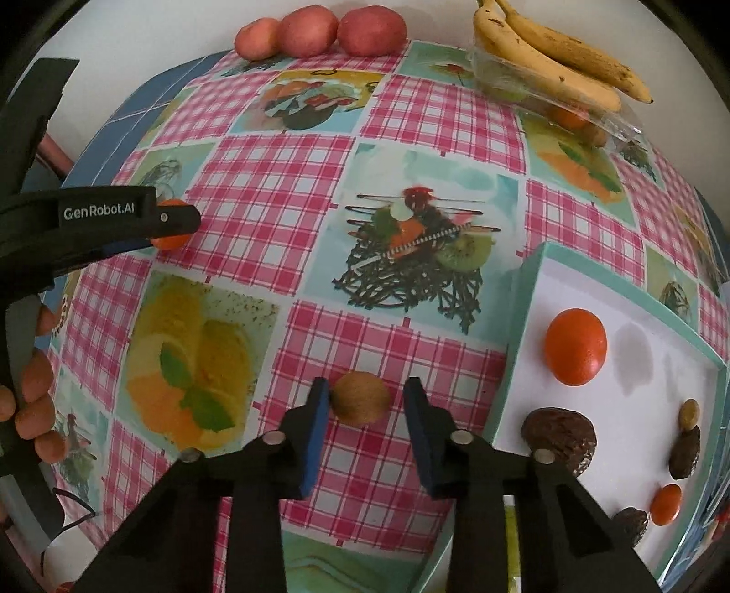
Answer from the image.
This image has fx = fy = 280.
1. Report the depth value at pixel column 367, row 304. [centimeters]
14.7 centimeters
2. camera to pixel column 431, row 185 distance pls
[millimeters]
161 millimeters
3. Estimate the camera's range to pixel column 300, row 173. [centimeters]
17.0 centimeters
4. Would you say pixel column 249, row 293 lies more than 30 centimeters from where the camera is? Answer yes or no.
No
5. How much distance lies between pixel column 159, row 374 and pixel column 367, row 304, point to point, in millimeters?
142 millimeters
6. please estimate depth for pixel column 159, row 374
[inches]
5.6 inches
